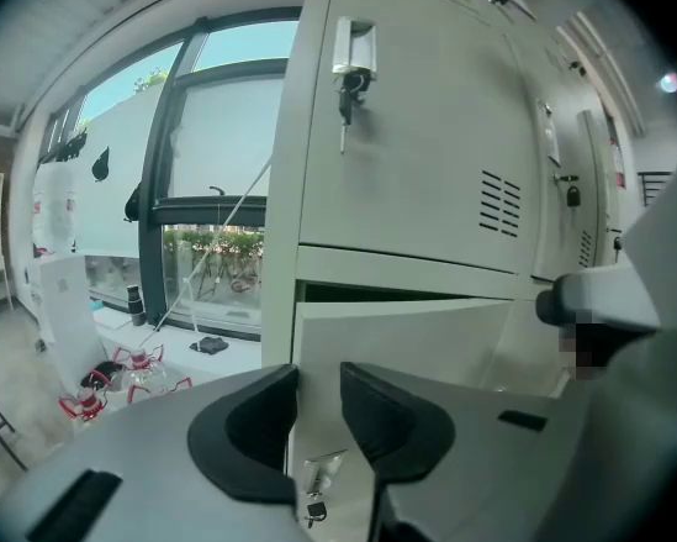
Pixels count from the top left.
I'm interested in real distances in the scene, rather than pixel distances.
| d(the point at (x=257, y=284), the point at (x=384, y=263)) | 0.951 m |
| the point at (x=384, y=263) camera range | 0.165 m |
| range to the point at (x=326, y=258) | 0.159 m |
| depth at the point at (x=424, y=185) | 0.156 m |
